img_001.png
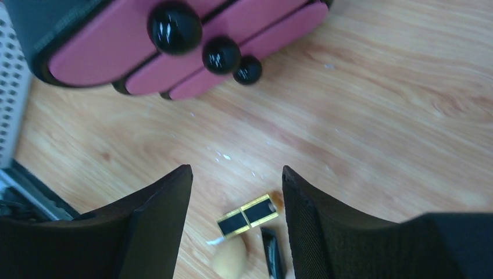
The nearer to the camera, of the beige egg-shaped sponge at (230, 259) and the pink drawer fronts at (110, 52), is the pink drawer fronts.
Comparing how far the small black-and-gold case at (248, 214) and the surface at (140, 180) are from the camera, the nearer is the small black-and-gold case at (248, 214).
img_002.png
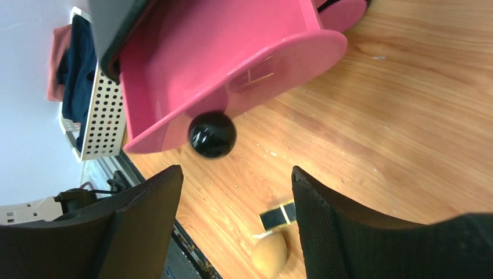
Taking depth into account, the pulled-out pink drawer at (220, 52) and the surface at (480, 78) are 0.196 m apart.
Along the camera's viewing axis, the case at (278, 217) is 0.280 m out.
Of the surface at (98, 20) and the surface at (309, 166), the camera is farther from the surface at (309, 166).
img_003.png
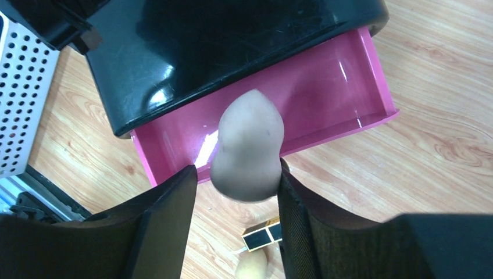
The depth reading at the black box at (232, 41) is 0.136 m.
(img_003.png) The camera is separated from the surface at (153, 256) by 0.080 m.
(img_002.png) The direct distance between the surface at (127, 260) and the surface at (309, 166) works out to 0.228 m.
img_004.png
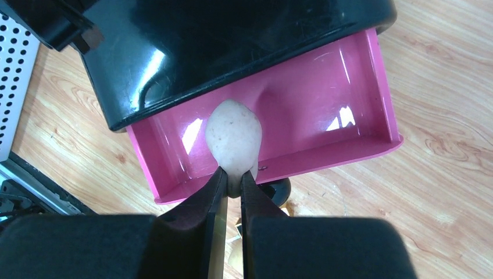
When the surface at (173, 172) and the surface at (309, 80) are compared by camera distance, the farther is the surface at (173, 172).
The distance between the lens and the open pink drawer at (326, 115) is 0.182 m.
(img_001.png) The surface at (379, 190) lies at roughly 0.247 m from the camera.
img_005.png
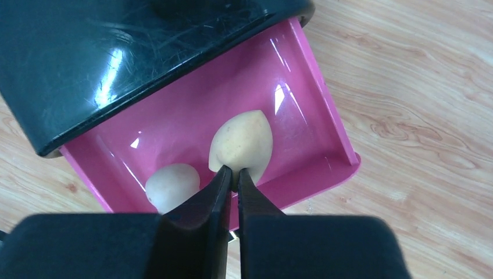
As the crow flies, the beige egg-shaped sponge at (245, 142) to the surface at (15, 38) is 0.136 m.
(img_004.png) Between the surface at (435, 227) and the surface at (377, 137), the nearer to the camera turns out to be the surface at (377, 137).
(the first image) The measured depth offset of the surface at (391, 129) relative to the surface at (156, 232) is 0.149 m.
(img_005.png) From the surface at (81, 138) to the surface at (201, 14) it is 0.122 m.
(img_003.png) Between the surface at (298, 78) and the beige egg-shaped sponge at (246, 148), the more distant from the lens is the surface at (298, 78).
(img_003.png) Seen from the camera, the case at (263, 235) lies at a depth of 0.318 m.
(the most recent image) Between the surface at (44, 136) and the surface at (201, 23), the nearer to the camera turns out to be the surface at (201, 23).
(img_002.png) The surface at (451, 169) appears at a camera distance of 0.199 m.
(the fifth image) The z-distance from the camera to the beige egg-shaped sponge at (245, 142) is 0.139 m.
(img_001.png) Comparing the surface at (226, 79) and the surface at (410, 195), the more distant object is the surface at (226, 79).
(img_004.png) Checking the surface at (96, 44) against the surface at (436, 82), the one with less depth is the surface at (96, 44).
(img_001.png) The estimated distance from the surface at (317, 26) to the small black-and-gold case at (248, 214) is 0.213 m.
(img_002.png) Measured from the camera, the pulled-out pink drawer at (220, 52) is 0.184 m away.
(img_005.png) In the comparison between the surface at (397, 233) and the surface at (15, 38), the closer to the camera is the surface at (15, 38).
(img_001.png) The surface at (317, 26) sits 0.258 m from the camera.
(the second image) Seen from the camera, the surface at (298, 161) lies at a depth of 0.289 m.
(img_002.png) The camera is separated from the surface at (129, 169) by 0.566 m.
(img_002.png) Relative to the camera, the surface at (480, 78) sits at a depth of 0.188 m.
